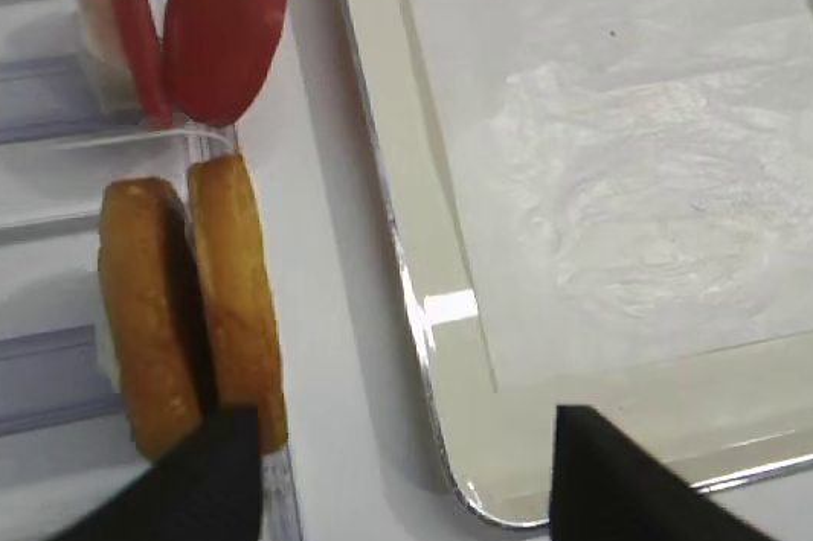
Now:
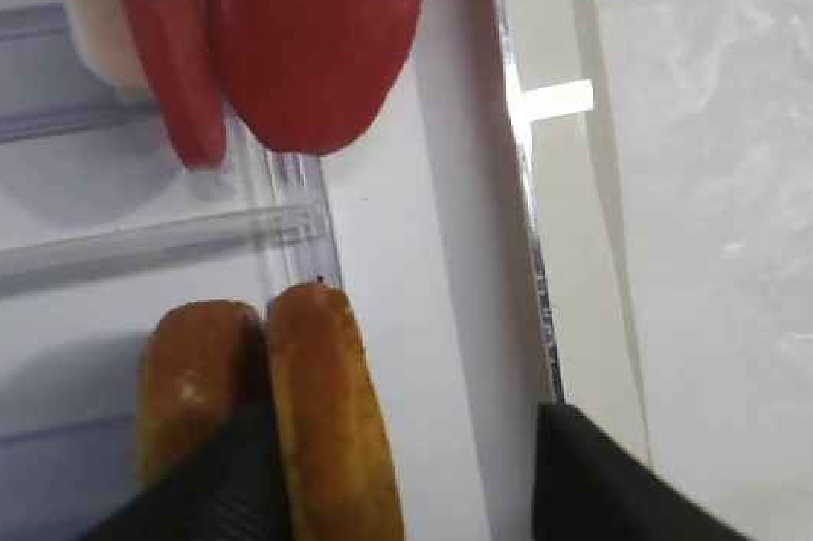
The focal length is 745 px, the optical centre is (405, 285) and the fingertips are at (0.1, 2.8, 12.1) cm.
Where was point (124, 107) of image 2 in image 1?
[104, 117]
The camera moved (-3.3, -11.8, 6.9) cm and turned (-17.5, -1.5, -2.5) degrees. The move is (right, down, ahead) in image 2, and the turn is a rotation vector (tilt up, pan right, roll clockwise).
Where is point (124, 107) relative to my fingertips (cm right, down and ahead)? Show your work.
Same point in image 1: (104, 117)
Lens distortion: small
Without the rotation = (104, 117) rotated by (17.5, 1.5, 2.5) degrees = (103, -160)
Shift in y = -160 - 107 = -267 px
Pixels from centre = -160 - 285 = -445 px
Depth = (focal length · move down - pixels from centre · move ahead) / shift = (745 · (-11.8) - (-445) · 6.9) / (-267) = (-8791 - (-3070.5)) / (-267) = -5720.5 / (-267) = 21.4 cm
Right of the camera = (x - centre x) · depth / focal length = (124 - 405) · 21.4 / 745 = -8.1 cm
Down from the camera = (y - centre y) · depth / focal length = (107 - 285) · 21.4 / 745 = -5.1 cm
Offset = (right, down, depth) - fingertips = (-8.1, -5.1, 21.4) - (0.1, 2.8, 12.1) = (-8.2, -7.9, 9.3) cm
Would closing now pinch that exact spot? no
